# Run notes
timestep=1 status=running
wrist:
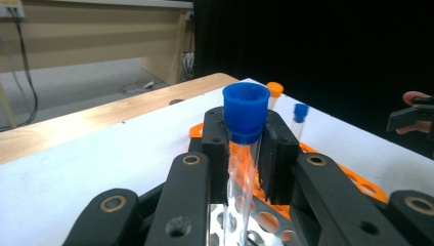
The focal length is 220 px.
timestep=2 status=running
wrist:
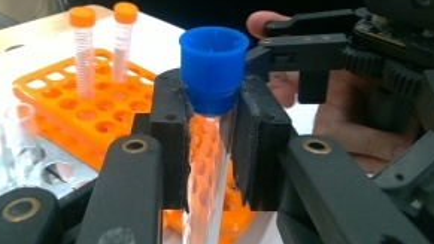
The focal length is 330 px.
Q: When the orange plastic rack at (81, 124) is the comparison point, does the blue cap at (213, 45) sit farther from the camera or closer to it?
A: Closer
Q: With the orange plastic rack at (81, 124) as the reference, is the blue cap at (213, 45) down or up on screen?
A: Up
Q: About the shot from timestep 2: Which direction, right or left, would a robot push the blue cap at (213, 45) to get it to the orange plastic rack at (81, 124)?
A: Left
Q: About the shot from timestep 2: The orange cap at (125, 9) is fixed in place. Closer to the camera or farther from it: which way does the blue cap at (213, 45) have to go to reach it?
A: Farther
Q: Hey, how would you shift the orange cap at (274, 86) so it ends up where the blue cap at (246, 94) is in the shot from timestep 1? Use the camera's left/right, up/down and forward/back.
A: Left 62 mm / down 35 mm / back 194 mm
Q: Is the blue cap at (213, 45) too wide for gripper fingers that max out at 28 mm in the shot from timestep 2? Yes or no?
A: No
